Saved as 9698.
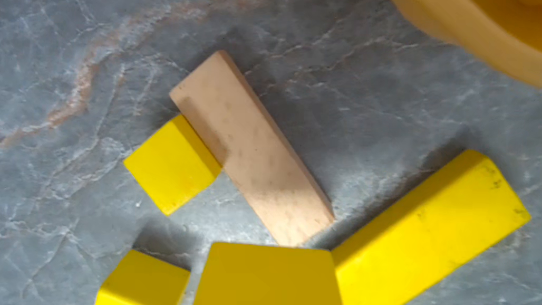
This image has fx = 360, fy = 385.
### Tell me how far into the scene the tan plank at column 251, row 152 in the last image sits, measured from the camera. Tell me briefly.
It's about 0.134 m away.

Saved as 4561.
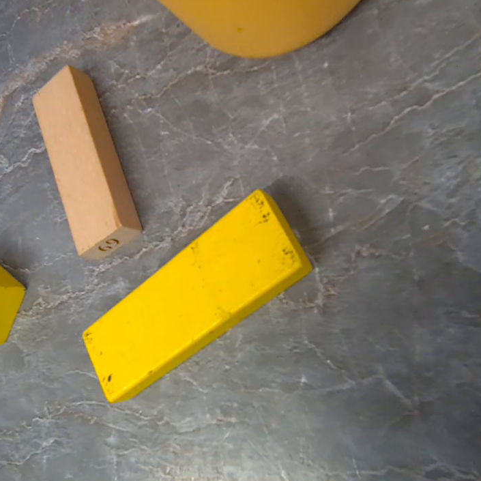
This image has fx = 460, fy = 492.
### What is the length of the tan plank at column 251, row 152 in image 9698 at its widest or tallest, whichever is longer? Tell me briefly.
It's about 0.075 m long.

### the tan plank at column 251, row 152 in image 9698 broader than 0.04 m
no

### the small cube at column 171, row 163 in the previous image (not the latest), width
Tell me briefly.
It's about 0.027 m across.

